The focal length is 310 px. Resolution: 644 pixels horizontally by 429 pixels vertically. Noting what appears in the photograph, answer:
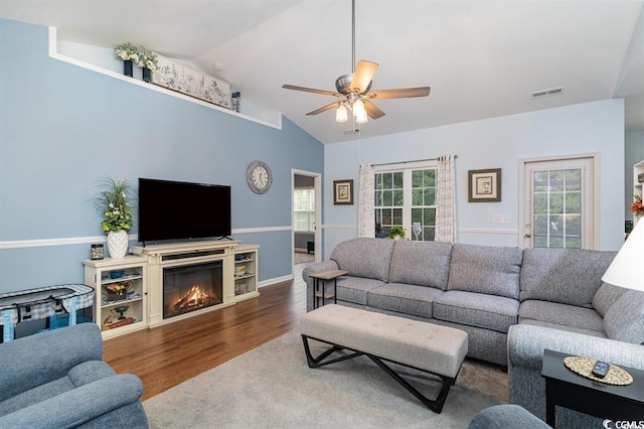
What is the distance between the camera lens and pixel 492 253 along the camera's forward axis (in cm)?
309

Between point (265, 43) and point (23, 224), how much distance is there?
3.31 metres

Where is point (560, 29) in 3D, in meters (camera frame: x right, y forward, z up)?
(2.47, 3.20, 1.91)

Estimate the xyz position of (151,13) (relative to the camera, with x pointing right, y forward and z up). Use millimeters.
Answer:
(-1740, 3158, 2048)

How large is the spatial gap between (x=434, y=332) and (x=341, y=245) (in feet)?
6.80

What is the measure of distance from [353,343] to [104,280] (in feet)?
8.87

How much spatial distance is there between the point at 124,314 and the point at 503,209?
17.9 feet

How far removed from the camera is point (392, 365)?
102 inches

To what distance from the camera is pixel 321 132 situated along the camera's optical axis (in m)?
6.30

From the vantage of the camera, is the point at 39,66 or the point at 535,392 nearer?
the point at 535,392

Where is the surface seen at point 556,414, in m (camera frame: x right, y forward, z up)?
(1.20, 1.58, -1.02)

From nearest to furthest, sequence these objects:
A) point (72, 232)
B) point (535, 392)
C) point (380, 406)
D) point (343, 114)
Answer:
1. point (535, 392)
2. point (380, 406)
3. point (343, 114)
4. point (72, 232)

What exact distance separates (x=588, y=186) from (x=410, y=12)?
352 cm

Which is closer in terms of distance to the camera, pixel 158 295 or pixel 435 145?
pixel 158 295

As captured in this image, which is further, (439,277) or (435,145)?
(435,145)

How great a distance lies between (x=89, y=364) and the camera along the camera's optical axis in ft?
5.17

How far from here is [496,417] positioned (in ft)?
3.22

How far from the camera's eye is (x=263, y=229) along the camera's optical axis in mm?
5418

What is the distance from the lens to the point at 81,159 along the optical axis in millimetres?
3338

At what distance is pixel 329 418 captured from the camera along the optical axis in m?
1.92

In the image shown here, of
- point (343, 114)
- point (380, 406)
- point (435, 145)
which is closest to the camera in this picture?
point (380, 406)

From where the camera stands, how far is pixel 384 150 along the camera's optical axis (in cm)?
614

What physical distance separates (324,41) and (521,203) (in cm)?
376
